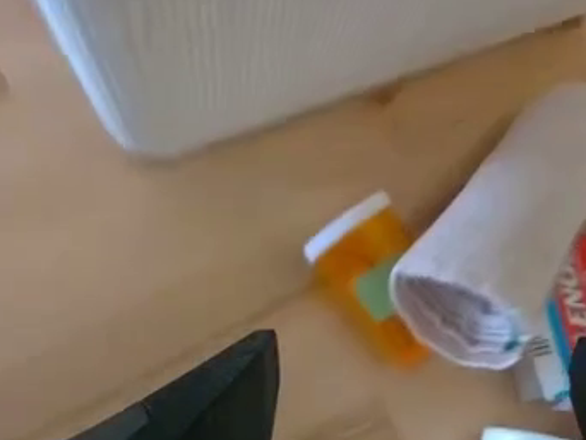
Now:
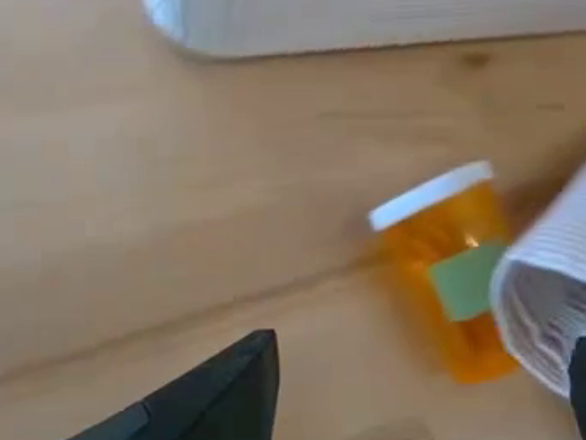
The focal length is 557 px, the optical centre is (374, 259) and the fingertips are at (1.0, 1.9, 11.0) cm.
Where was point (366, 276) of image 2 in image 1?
[315, 297]
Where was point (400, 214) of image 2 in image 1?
[324, 246]
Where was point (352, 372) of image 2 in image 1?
[315, 373]
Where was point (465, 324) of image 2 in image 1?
[385, 323]
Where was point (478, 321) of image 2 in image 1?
[392, 319]
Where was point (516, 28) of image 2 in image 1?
[411, 65]
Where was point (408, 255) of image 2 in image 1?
[339, 277]
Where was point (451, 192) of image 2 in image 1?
[359, 222]
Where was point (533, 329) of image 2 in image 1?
[435, 319]
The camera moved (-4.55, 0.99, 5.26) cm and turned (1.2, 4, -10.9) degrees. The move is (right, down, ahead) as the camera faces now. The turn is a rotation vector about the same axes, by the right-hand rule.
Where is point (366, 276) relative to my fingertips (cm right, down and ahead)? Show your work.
Match in image 1: (315, 297)
Lens distortion: small
Corrected for the turn = (315, 297) rotated by (-1.2, -4, 10.9) degrees = (268, 293)
Disparity in x = 268 - 366 = -98 px
Pixels from centre = 268 - 374 = -106 px
Depth = (focal length · move right - pixels from centre · move ahead) / disparity = (557 · (-4.55) - (-106) · 5.26) / (-98) = (-2534.35 - (-557.56)) / (-98) = -1976.79 / (-98) = 20.2 cm
Right of the camera = (x - centre x) · depth / focal length = (366 - 374) · 20.2 / 557 = -0.3 cm
Down from the camera = (y - centre y) · depth / focal length = (276 - 259) · 20.2 / 557 = 0.6 cm
From the fingertips = (right, down, depth) - fingertips = (-0.3, 0.6, 20.2) - (1.0, 1.9, 11.0) = (-1.3, -1.3, 9.2) cm
Between the fingers? no
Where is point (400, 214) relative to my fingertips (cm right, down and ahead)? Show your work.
Match in image 1: (324, 246)
Lens distortion: small
Corrected for the turn = (324, 246) rotated by (-1.2, -4, 10.9) degrees = (287, 245)
Disparity in x = 287 - 400 = -113 px
Pixels from centre = 287 - 374 = -87 px
Depth = (focal length · move right - pixels from centre · move ahead) / disparity = (557 · (-4.55) - (-87) · 5.26) / (-113) = (-2534.35 - (-457.62)) / (-113) = -2076.73 / (-113) = 18.4 cm
Right of the camera = (x - centre x) · depth / focal length = (400 - 374) · 18.4 / 557 = 0.9 cm
Down from the camera = (y - centre y) · depth / focal length = (214 - 259) · 18.4 / 557 = -1.5 cm
From the fingertips = (right, down, depth) - fingertips = (0.9, -1.5, 18.4) - (1.0, 1.9, 11.0) = (-0.1, -3.4, 7.4) cm
Between the fingers? no
